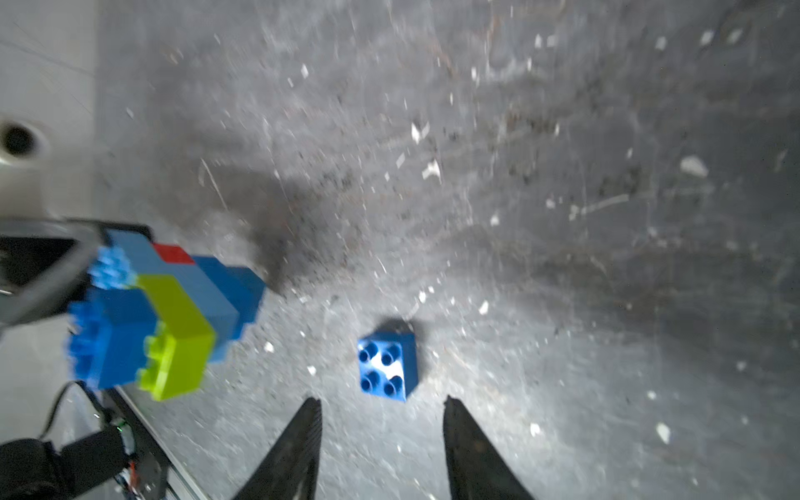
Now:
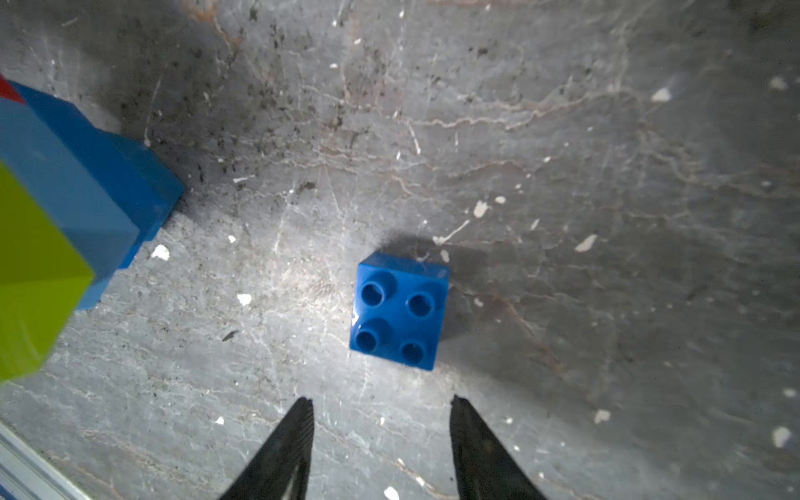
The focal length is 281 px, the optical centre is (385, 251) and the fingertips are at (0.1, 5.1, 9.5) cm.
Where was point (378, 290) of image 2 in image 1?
[366, 353]
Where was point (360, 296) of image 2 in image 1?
[359, 357]
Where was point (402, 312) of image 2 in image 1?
[380, 365]
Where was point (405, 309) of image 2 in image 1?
[380, 362]
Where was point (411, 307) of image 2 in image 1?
[382, 360]
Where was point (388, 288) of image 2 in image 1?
[370, 351]
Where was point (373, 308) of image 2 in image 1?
[365, 364]
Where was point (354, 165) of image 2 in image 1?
[356, 283]
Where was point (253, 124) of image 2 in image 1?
[306, 269]
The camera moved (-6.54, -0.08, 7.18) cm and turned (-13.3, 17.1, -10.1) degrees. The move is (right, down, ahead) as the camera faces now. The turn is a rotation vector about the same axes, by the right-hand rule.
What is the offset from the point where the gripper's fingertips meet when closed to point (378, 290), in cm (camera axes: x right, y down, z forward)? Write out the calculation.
Same point in image 1: (366, 353)
Lens distortion: small
Corrected for the turn = (366, 353) rotated by (13.3, -17.1, 10.1) degrees = (268, 276)
Parallax in x = 268 - 378 = -110 px
Pixels from centre = 268 - 385 = -117 px
Depth = (focal length · move right - pixels from centre · move ahead) / parallax = (281 · (-6.54) - (-117) · 7.18) / (-110) = (-1837.74 - (-840.06)) / (-110) = -997.68 / (-110) = 9.1 cm
Right of the camera = (x - centre x) · depth / focal length = (378 - 385) · 9.1 / 281 = -0.2 cm
Down from the camera = (y - centre y) · depth / focal length = (290 - 251) · 9.1 / 281 = 1.3 cm
Offset = (right, down, depth) - fingertips = (-0.2, 1.3, 9.1) - (0.1, 5.1, 9.5) = (-0.3, -3.8, -0.4) cm
Between the fingers? no
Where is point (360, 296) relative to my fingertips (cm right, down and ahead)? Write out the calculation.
Same point in image 1: (359, 357)
Lens distortion: small
Corrected for the turn = (359, 357) rotated by (13.3, -17.1, 10.1) degrees = (260, 279)
Parallax in x = 260 - 360 = -100 px
Pixels from centre = 260 - 385 = -125 px
Depth = (focal length · move right - pixels from centre · move ahead) / parallax = (281 · (-6.54) - (-125) · 7.18) / (-100) = (-1837.74 - (-897.5)) / (-100) = -940.24 / (-100) = 9.4 cm
Right of the camera = (x - centre x) · depth / focal length = (360 - 385) · 9.4 / 281 = -0.8 cm
Down from the camera = (y - centre y) · depth / focal length = (296 - 251) · 9.4 / 281 = 1.5 cm
Offset = (right, down, depth) - fingertips = (-0.8, 1.5, 9.4) - (0.1, 5.1, 9.5) = (-0.9, -3.6, -0.1) cm
Between the fingers? no
